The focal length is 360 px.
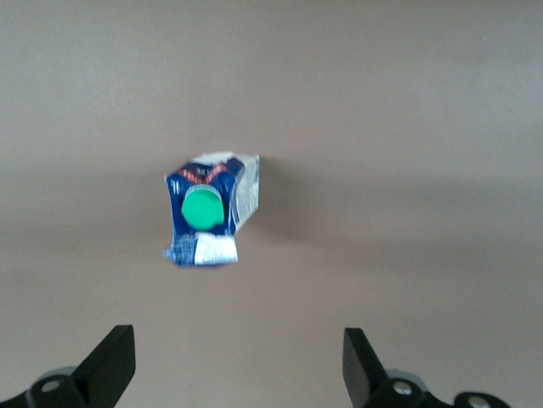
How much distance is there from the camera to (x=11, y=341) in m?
0.55

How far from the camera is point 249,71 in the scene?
0.44 m

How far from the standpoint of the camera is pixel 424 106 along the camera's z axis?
1.457ft

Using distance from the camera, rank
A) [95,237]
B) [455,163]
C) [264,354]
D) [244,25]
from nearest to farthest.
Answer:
[244,25]
[455,163]
[95,237]
[264,354]

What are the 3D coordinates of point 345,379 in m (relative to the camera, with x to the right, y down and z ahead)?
(0.030, 0.071, 0.142)

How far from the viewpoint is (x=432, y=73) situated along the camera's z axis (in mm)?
435

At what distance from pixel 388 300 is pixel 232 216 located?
12.29 inches

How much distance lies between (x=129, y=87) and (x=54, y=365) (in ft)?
1.48

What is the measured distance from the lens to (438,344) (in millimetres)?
520

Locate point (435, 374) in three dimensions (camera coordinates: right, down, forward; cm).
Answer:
(24.6, 25.7, 53.2)

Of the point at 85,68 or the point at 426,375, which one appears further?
the point at 426,375

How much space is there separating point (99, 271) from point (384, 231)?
16.19 inches

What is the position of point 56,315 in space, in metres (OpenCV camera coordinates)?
(-0.330, 0.172, 0.535)

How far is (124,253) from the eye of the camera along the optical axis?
506 mm

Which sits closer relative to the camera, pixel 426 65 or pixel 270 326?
pixel 426 65

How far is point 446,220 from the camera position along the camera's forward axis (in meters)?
0.48

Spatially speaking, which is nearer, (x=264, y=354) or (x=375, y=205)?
(x=375, y=205)

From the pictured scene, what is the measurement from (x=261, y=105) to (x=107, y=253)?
303mm

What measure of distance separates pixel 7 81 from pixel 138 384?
47.9 cm

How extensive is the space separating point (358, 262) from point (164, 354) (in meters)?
0.33

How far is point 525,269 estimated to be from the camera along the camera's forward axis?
1.603 feet

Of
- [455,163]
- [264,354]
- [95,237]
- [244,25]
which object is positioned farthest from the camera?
[264,354]

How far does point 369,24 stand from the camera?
42.5 centimetres
